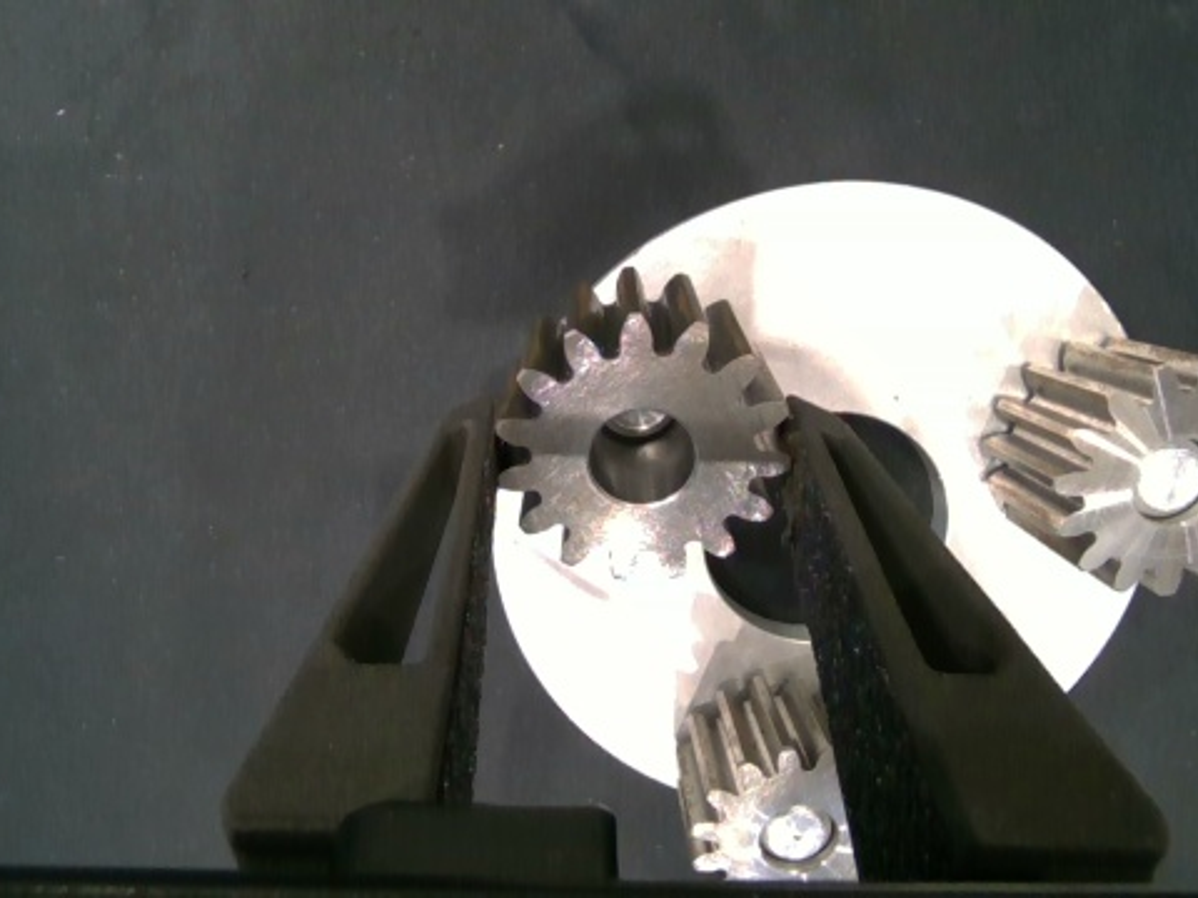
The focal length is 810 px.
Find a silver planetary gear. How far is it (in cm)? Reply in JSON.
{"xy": [1136, 460], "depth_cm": 13.4}
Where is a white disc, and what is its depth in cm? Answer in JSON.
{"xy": [899, 295], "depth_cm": 15.2}
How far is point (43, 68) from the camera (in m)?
0.149
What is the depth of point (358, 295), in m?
0.160
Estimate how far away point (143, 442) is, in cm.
16.7
